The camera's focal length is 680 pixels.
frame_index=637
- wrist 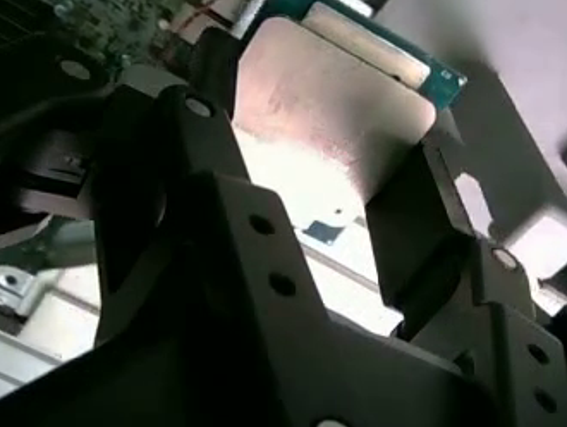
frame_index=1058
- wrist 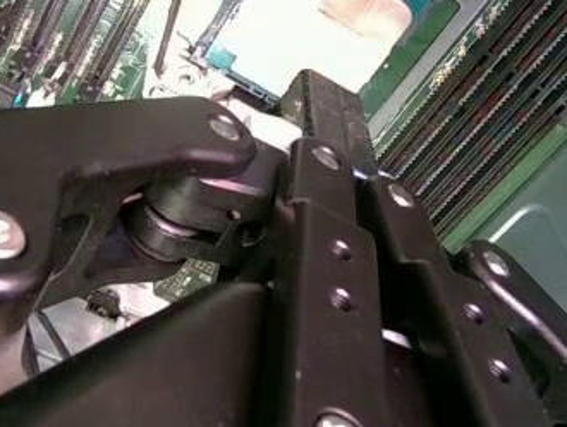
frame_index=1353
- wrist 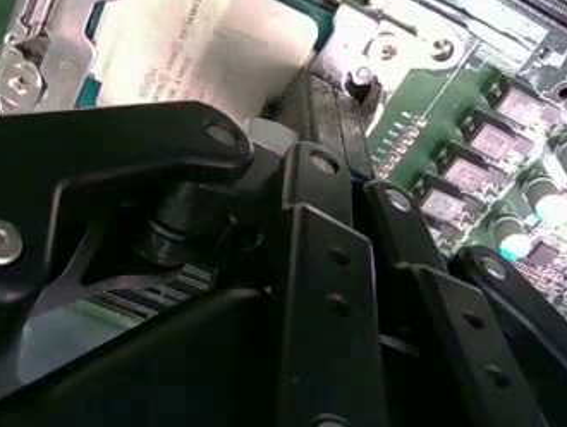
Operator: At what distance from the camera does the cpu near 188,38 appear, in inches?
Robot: Approx. 5.8 in.
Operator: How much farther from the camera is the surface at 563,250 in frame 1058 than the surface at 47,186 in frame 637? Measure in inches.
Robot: 4.0 in.
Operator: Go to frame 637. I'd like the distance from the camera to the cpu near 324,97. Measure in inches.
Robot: Approx. 5.6 in.
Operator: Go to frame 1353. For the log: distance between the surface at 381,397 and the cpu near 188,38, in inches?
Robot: Approx. 3.8 in.
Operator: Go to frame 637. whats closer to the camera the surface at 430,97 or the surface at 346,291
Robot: The surface at 430,97.
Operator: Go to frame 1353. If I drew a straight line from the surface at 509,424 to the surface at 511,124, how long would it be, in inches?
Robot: Approx. 4.0 in.
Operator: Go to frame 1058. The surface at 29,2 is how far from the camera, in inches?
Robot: Approx. 7.5 in.
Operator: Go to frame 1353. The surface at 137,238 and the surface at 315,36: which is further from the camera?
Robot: The surface at 315,36.
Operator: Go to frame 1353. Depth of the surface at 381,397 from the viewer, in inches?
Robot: Approx. 2.9 in.
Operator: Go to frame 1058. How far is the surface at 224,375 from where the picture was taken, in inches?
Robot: Approx. 2.9 in.
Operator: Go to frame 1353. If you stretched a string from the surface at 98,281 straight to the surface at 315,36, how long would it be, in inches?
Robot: Approx. 2.8 in.
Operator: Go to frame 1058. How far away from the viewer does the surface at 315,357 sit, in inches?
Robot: Approx. 2.8 in.
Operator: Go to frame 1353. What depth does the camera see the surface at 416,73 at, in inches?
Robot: Approx. 6.2 in.
